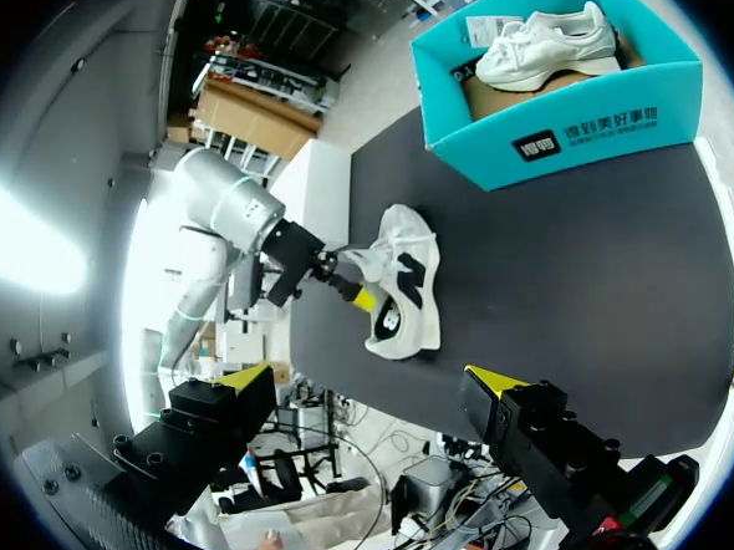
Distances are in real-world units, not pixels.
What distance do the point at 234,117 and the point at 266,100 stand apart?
20.16 inches

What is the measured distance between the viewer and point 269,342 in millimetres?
3592

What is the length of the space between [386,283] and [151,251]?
4912 millimetres

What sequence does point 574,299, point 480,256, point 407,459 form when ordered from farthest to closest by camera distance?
1. point 407,459
2. point 480,256
3. point 574,299

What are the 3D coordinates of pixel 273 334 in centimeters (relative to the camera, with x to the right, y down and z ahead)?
(-132.8, 83.1, 349.7)

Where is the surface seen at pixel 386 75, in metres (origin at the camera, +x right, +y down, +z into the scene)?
(0.183, -1.980, 2.060)

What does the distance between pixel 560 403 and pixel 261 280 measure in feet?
6.100

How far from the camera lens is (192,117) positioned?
3.277 m

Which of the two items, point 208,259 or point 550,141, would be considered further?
point 208,259

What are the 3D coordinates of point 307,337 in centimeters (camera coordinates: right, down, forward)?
(-19.6, 20.8, 84.3)

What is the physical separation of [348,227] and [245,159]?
4.596 metres

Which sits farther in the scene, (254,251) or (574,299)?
(254,251)

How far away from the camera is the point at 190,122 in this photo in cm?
328.7

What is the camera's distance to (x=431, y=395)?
430mm

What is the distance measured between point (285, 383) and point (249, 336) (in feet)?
4.394

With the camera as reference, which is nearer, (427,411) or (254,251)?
(254,251)

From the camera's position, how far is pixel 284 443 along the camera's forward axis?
211.6cm

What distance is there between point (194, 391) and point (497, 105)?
54.0 cm

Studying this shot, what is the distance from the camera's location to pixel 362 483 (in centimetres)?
153.8

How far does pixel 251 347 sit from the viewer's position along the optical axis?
3600mm

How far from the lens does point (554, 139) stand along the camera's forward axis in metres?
0.226

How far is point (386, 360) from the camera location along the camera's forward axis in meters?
0.537

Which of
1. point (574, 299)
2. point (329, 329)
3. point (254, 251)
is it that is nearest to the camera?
point (574, 299)
